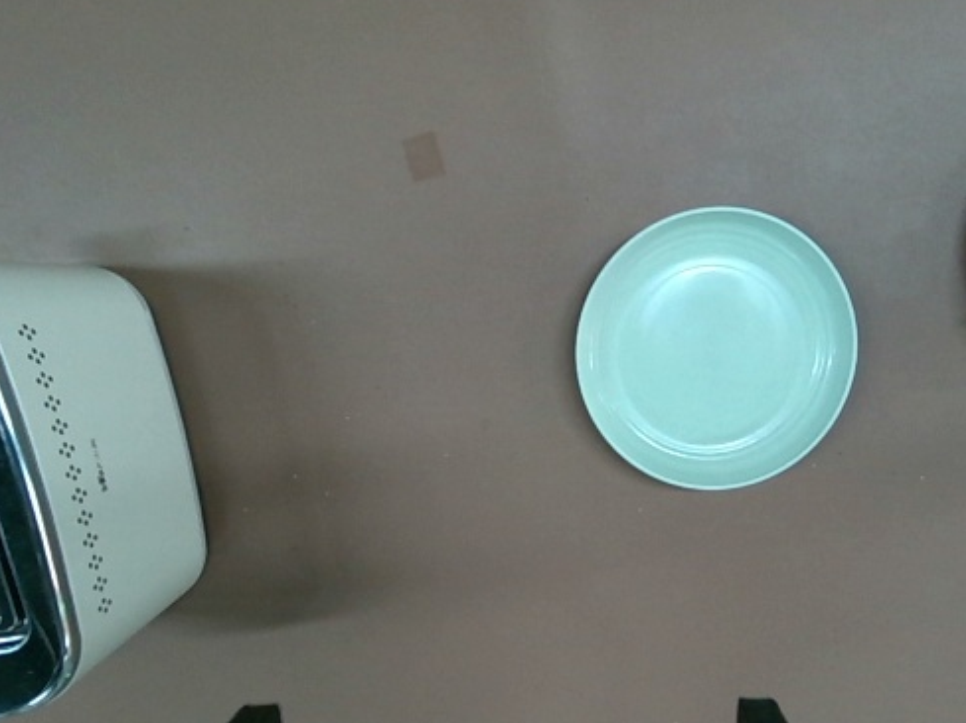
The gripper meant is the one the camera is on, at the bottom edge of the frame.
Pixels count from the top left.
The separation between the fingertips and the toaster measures 13.9 in.
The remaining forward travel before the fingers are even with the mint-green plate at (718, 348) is 15.7 in.
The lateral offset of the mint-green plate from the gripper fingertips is 4.8 in right.
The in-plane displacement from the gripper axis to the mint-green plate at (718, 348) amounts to 4.8 in right and 3.4 in up.
